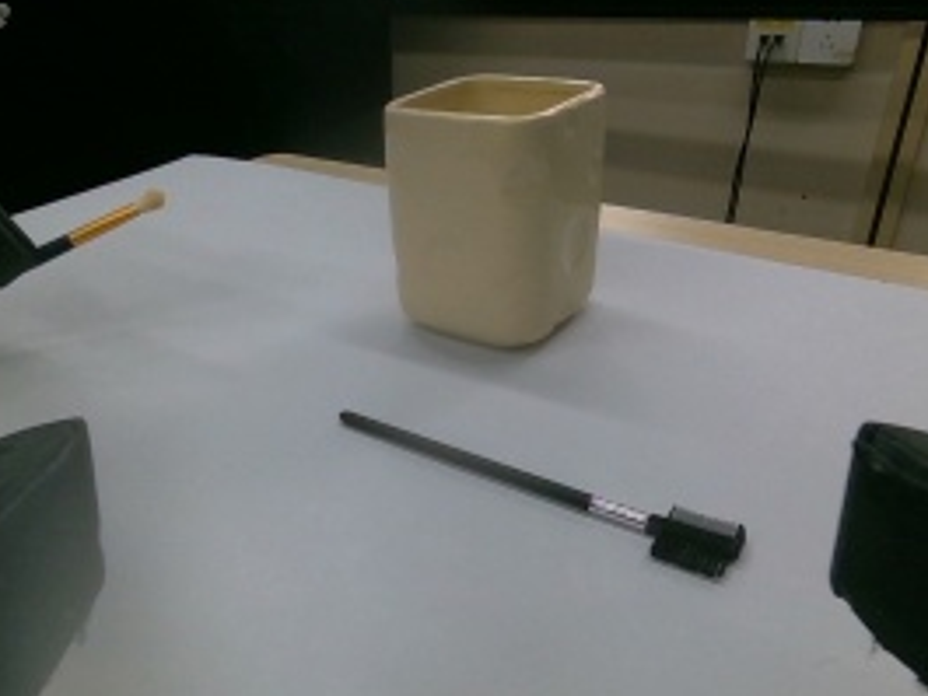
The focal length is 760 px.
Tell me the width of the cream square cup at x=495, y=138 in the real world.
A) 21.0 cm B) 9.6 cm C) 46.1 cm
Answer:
B
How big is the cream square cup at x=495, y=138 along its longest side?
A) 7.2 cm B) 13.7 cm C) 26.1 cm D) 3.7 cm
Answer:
B
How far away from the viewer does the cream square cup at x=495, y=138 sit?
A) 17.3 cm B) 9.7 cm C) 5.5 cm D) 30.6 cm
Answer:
D
